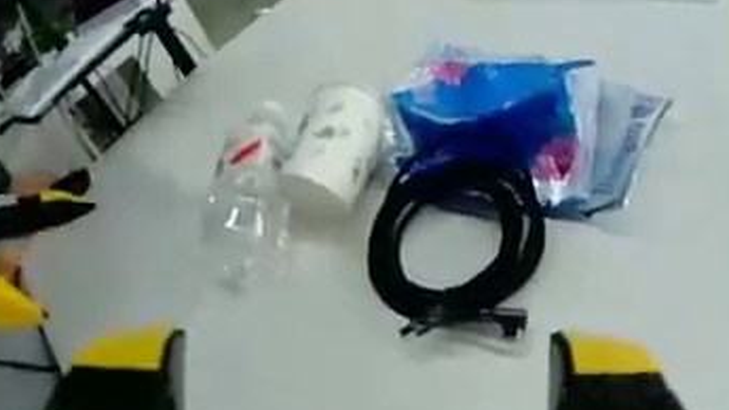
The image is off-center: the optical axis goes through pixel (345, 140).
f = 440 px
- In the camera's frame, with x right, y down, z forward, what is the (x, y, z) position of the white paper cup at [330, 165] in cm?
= (-1.9, 1.5, 28.0)
